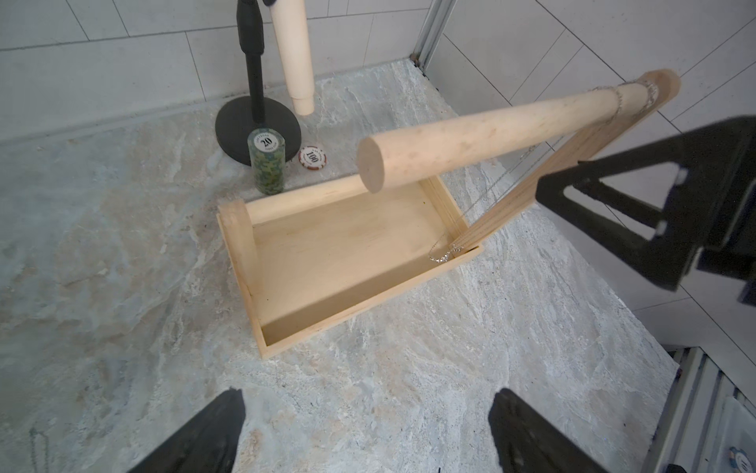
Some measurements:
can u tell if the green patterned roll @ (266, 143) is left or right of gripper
left
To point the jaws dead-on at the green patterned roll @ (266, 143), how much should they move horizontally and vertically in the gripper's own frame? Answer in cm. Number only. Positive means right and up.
-11.0, 5.3
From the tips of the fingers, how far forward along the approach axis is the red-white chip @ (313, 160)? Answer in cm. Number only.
32.5
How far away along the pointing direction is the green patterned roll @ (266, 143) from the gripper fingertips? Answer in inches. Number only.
9.7
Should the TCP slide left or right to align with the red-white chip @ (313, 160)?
left
